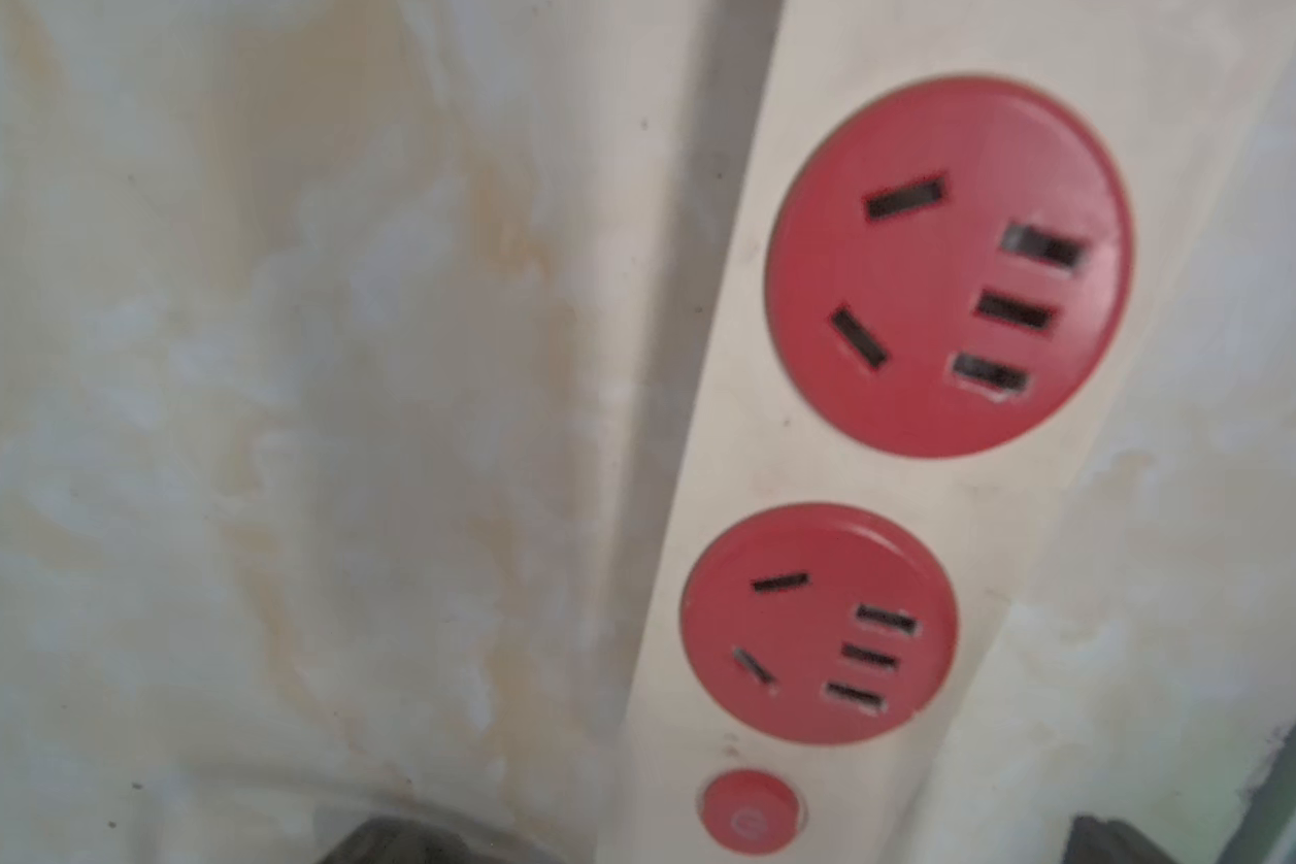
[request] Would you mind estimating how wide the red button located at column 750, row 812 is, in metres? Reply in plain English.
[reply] The width of the red button located at column 750, row 812 is 0.016 m.
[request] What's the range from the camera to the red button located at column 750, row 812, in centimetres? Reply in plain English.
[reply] The range from the camera to the red button located at column 750, row 812 is 10.6 cm.
